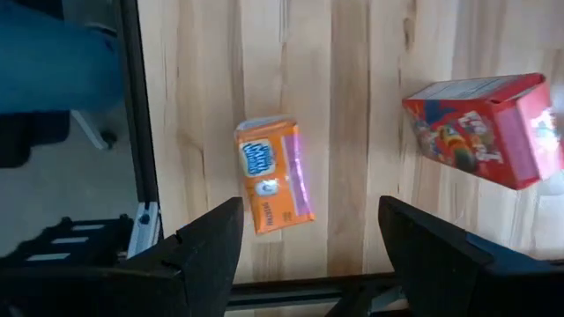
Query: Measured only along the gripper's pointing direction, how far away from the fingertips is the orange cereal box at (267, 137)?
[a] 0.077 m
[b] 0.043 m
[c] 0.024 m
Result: [a] 0.077 m
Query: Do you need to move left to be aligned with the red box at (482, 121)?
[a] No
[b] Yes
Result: [a] No
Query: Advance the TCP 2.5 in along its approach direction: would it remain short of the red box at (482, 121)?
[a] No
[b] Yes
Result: [b] Yes
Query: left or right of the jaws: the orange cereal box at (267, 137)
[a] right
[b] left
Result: [b] left
